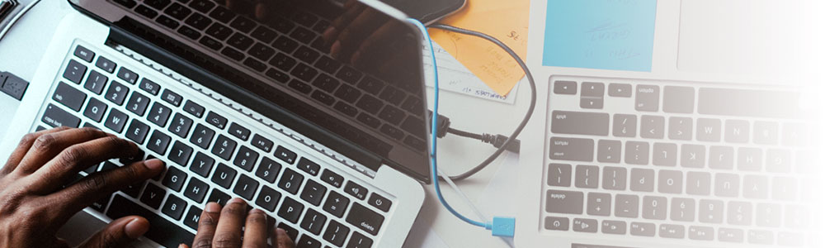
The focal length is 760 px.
the shift key at column 580, row 123 len: 40 mm
depth at the shift key at column 580, row 123: 517 mm
